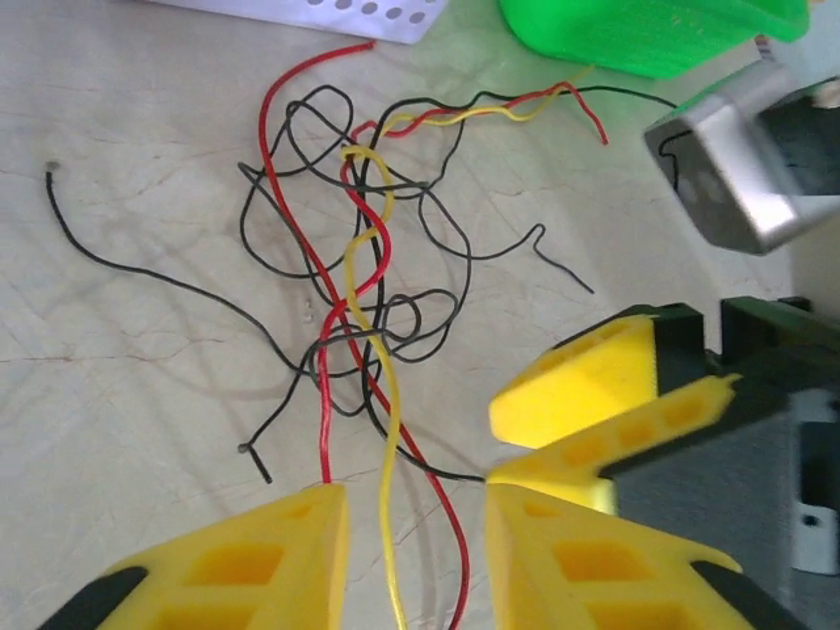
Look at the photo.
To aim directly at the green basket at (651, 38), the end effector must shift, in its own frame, up.
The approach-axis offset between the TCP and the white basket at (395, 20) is 25.1 cm.
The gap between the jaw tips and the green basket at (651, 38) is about 37.4 cm.
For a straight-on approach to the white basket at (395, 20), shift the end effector 0.9 cm to the left and 9.5 cm up.
